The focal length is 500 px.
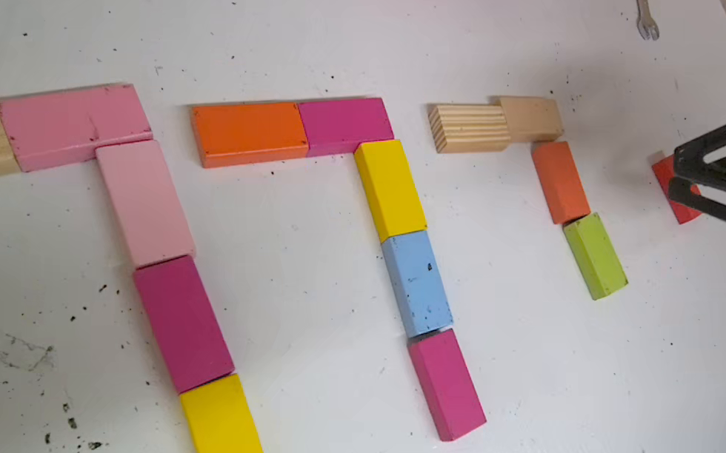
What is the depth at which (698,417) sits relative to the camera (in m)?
0.372

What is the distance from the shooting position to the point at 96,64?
30.2 cm

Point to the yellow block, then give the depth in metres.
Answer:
(225,445), 0.240 metres

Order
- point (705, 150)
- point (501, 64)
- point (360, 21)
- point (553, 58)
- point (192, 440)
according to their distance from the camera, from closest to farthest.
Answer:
1. point (192, 440)
2. point (705, 150)
3. point (360, 21)
4. point (501, 64)
5. point (553, 58)

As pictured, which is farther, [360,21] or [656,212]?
[656,212]

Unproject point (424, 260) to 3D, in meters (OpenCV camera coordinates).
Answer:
(0.041, 0.021, 0.314)

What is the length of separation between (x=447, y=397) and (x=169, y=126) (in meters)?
0.217

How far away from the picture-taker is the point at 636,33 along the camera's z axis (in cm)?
50.8

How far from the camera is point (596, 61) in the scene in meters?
0.469

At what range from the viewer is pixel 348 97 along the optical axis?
353 millimetres

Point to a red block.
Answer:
(684, 212)

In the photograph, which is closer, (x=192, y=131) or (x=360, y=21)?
(x=192, y=131)

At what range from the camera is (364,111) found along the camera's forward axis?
0.337 meters

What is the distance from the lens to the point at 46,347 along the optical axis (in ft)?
0.804

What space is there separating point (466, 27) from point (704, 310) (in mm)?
316

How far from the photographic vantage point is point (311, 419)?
27.1cm

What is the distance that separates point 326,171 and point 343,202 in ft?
0.070

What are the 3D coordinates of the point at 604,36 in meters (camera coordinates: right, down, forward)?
(0.239, -0.172, 0.486)

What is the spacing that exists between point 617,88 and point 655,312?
206 mm
